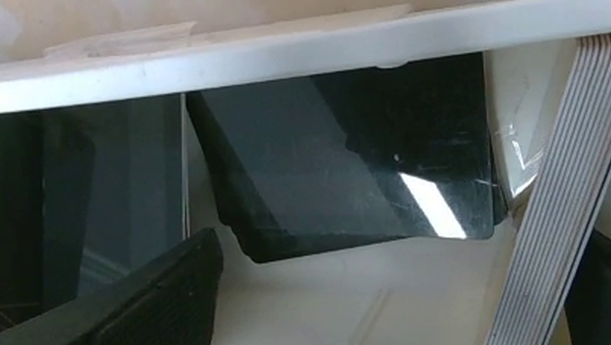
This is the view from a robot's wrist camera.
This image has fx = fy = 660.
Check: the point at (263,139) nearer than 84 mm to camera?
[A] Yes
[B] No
[B] No
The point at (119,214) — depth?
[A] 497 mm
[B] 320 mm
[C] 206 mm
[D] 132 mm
[C] 206 mm
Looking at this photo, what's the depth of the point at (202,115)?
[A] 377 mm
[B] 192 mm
[B] 192 mm
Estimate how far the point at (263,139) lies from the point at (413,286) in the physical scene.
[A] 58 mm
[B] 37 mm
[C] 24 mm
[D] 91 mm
[A] 58 mm
